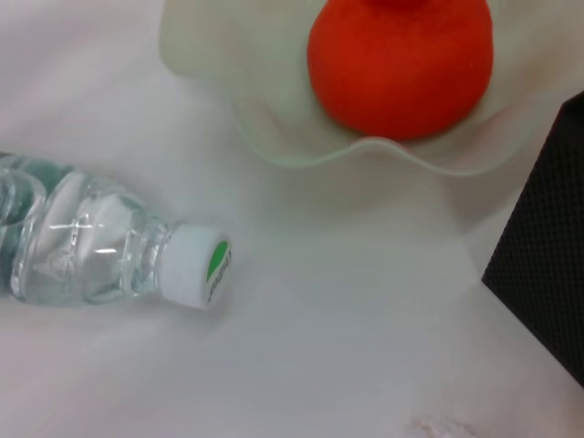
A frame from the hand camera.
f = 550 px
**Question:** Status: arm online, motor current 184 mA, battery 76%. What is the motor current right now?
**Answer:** The motor current is 184 mA.

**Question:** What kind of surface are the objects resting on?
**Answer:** They are on a plain white surface.

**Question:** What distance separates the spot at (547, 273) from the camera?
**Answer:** Approx. 18.8 centimeters.

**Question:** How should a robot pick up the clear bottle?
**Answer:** Grip it gently around the body so the thin plastic doesn't get crushed.

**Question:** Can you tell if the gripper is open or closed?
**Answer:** No, its jaws aren't clearly visible

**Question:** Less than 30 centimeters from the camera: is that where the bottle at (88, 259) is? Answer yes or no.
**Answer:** Yes.

